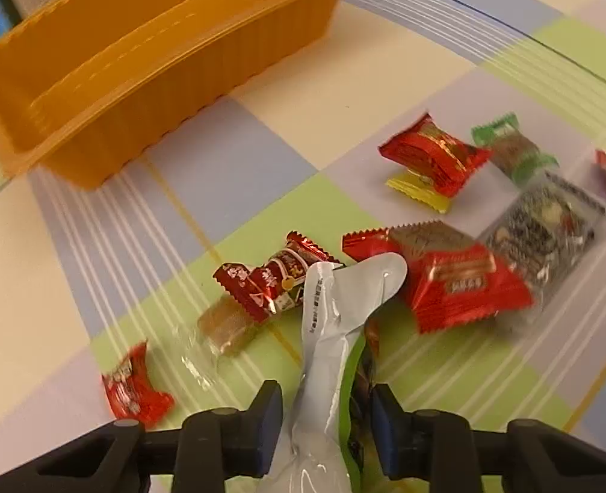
distance camera to the spot at (339, 370) = 5.4 in.
the spot at (148, 443) depth (from camera) = 3.5 in.
the spot at (464, 100) distance from lens = 10.2 in.
the spot at (381, 278) → the spot at (339, 370) length = 1.3 in.
true distance the spot at (555, 237) to the spot at (464, 100) = 4.9 in.
